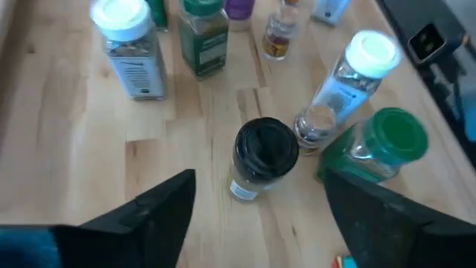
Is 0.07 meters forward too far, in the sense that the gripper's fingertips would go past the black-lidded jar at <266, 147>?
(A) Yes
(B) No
(A) Yes
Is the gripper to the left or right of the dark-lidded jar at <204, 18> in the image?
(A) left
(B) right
(B) right
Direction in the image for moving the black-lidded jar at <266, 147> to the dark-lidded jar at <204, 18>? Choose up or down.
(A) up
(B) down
(A) up
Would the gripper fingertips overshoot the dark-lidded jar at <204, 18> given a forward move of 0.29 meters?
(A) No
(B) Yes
(B) Yes
